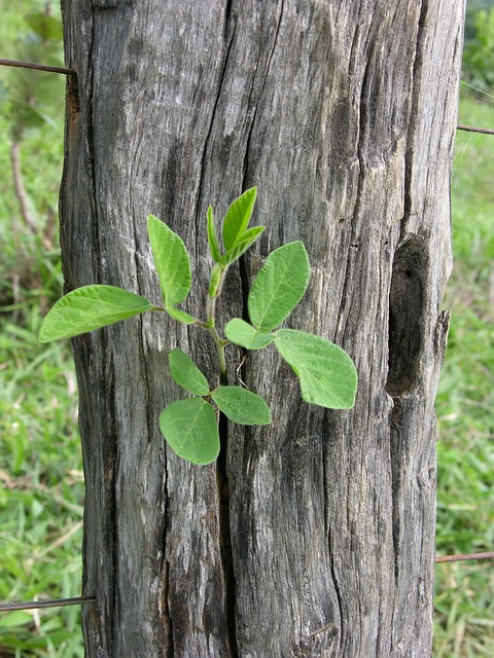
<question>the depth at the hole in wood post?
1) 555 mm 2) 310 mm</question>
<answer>1</answer>
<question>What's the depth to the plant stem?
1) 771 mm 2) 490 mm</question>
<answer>2</answer>
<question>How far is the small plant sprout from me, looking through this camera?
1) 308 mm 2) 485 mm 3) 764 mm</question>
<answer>2</answer>
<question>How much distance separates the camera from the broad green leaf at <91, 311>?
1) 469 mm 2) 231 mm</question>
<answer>1</answer>
